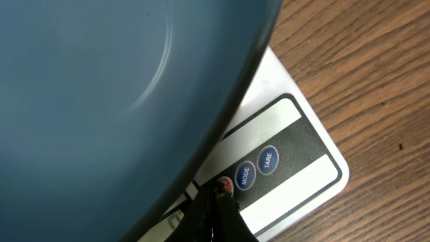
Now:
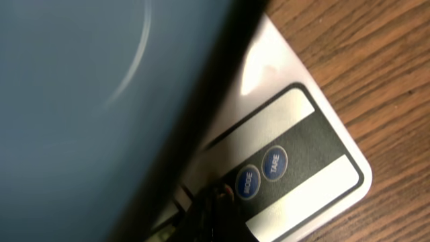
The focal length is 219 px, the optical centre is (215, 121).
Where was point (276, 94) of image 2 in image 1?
[270, 102]
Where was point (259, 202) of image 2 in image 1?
[254, 193]
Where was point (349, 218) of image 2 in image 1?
[331, 209]
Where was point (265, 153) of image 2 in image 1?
[260, 151]
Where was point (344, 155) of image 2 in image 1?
[325, 154]
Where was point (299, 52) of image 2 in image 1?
[290, 68]
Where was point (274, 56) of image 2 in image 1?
[268, 71]
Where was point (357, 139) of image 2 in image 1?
[338, 142]
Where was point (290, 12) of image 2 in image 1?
[283, 34]
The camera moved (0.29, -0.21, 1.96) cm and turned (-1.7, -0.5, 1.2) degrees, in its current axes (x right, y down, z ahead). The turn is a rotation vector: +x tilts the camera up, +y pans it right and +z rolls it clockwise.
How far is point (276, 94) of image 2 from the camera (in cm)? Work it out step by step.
Same point in image 1: (270, 102)
Lens distortion: small
Corrected for the turn = (270, 102) rotated by (1.7, 0.5, -1.2) degrees = (272, 94)
Parallax in x = 272 - 276 = -4 px, too small to triangulate
Depth ≈ 9.2 cm
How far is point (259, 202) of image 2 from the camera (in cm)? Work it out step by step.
Same point in image 1: (254, 193)
Lens distortion: small
Corrected for the turn = (254, 193) rotated by (1.7, 0.5, -1.2) degrees = (257, 185)
Parallax in y = 185 - 202 = -17 px
Pixels from centre = 185 - 121 = 64 px
Depth = (focal length * move down - pixels from centre * move ahead) / parallax = (219 * (-0.21) - 64 * 1.96) / (-17) = (-45.99 - 125.44) / (-17) = -171.43 / (-17) = 10.1 cm
